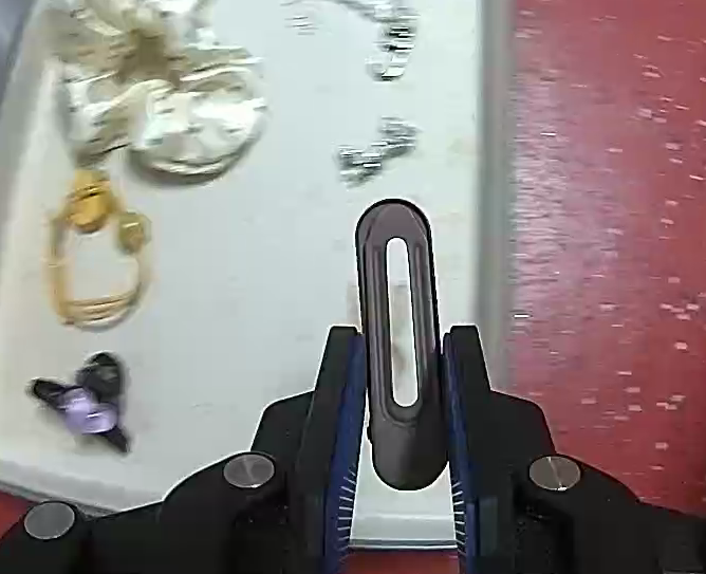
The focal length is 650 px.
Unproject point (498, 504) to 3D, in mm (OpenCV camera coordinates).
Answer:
(18, 28, 79)

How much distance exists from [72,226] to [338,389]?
194mm

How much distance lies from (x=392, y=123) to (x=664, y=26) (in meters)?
0.154

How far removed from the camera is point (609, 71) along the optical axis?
27.7 cm

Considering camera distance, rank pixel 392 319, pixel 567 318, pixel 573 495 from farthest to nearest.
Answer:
pixel 567 318 > pixel 392 319 > pixel 573 495

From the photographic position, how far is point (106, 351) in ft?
0.811

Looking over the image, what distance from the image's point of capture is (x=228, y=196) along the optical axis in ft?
0.845

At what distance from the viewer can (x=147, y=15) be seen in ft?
0.752

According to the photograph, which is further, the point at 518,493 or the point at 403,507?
the point at 403,507

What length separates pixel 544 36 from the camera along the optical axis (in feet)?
0.917

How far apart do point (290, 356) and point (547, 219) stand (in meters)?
0.120

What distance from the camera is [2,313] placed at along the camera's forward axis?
249mm

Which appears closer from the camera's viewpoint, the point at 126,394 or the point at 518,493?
the point at 518,493

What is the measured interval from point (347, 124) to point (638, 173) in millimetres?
132

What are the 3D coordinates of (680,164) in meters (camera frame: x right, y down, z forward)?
(0.150, -0.053, 0.270)

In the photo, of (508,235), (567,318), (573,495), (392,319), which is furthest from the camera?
(567,318)

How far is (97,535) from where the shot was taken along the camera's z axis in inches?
2.99

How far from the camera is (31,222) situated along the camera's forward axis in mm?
255

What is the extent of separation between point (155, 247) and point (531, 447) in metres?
0.198

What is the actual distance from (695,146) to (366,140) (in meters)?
0.156

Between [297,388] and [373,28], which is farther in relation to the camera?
[373,28]

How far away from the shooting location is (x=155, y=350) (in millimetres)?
248

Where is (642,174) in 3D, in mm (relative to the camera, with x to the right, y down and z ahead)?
(129, -47, 269)
